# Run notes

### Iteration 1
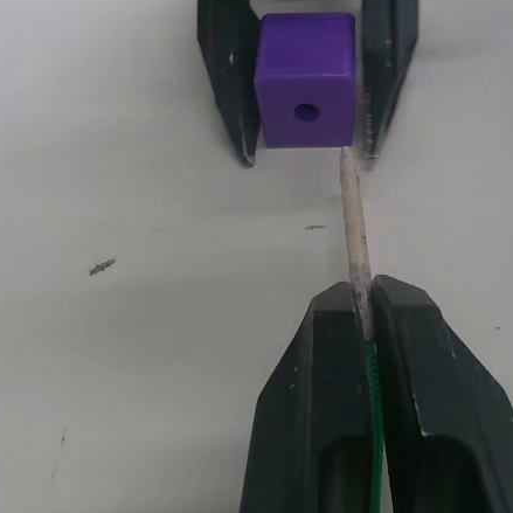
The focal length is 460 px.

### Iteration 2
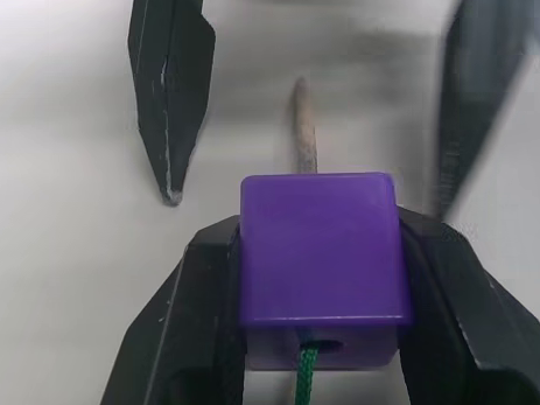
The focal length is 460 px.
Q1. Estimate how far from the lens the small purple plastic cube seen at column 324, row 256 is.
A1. In this image, the depth of the small purple plastic cube seen at column 324, row 256 is roughly 7.8 cm.

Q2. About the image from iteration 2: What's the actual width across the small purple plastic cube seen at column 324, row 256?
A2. The width of the small purple plastic cube seen at column 324, row 256 is 2.7 cm.

